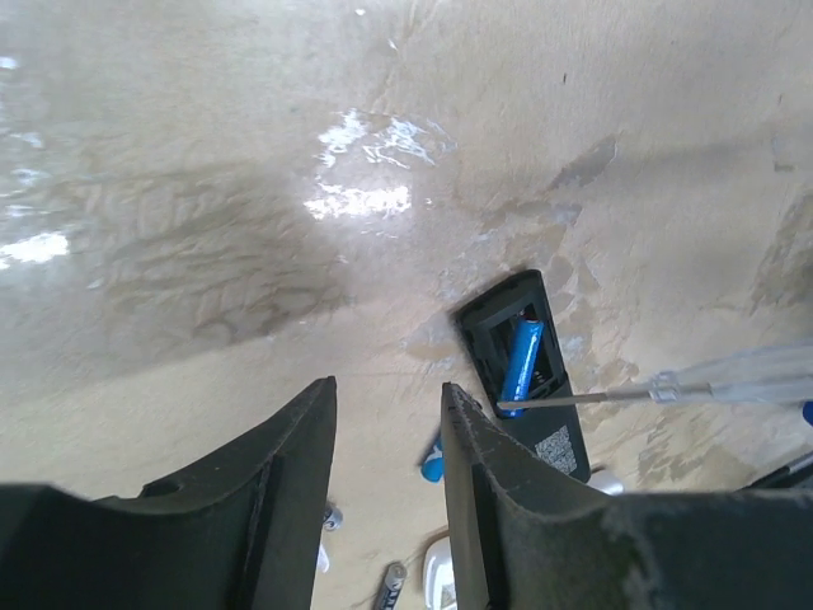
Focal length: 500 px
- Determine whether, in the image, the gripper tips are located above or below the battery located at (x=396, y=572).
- Above.
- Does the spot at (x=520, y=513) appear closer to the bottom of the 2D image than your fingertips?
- Yes.
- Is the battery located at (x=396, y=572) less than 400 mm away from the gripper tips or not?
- Yes.
